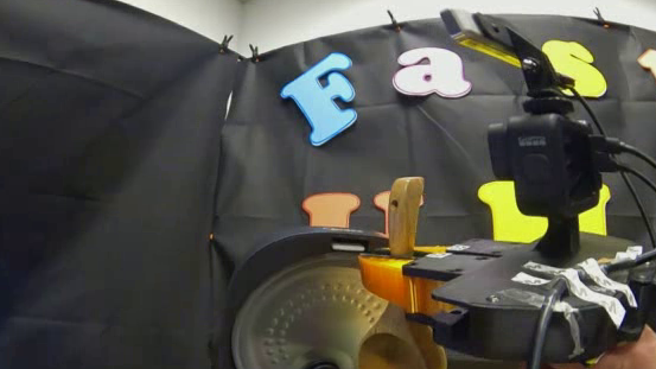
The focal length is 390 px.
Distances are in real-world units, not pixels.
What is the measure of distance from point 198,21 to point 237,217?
1255 millimetres

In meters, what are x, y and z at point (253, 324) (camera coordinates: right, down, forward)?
(-0.064, 0.138, 0.303)

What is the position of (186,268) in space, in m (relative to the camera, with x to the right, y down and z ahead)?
(-0.374, 0.246, 0.925)

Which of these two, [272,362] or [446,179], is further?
[446,179]

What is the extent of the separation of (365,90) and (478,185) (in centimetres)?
44.1

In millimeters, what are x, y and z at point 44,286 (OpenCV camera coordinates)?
(-631, 223, 640)

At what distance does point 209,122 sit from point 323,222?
1.694ft

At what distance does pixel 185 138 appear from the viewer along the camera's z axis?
104.4 centimetres

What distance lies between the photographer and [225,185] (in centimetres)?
105.7

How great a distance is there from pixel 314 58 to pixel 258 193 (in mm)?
543

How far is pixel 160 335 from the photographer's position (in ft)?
2.633

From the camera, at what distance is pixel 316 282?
31.3 centimetres

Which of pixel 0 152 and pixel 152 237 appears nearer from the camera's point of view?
pixel 0 152

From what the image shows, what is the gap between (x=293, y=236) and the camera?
295 millimetres

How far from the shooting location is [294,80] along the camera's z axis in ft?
3.834

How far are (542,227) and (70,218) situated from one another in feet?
3.455

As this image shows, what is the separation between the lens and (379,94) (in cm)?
104.0

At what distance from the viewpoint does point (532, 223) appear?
73.9cm

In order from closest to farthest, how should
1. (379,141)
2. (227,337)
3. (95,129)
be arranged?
(227,337)
(95,129)
(379,141)

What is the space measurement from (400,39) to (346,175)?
53.0cm

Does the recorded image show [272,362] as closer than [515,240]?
Yes

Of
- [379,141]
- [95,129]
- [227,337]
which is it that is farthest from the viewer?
[379,141]

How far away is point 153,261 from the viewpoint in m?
0.861
